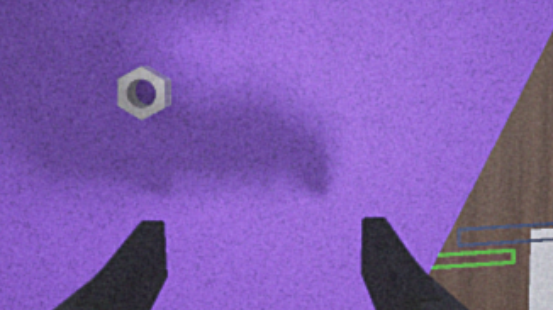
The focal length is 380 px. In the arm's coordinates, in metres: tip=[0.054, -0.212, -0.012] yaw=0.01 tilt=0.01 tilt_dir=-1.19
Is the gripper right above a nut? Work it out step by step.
Nut: pixel (131, 97)
Going straight down, the gripper lands at: (266, 185)
Gap right in the picture ≈ -0.057 m
Gap up in the picture ≈ 0.042 m
Picture right, in the arm's axes = (cos(yaw), sin(yaw)) = (cos(0.01), sin(0.01)) = (1.000, 0.010)
Picture up, in the arm's axes = (-sin(yaw), cos(yaw)) = (-0.010, 1.000)
Move = gap right × picture right + gap up × picture up = -0.057 × (1.000, 0.010) + 0.042 × (-0.010, 1.000) = (-0.057, 0.041) m
New position = tip + move = (0.054, -0.212) + (-0.057, 0.041) = (-0.003, -0.171) m
Distance to move = √((-0.057)² + 0.041²) = 0.070 m
Lined up (within 0.02 m)? 0.070 ≥ 0.02, so no
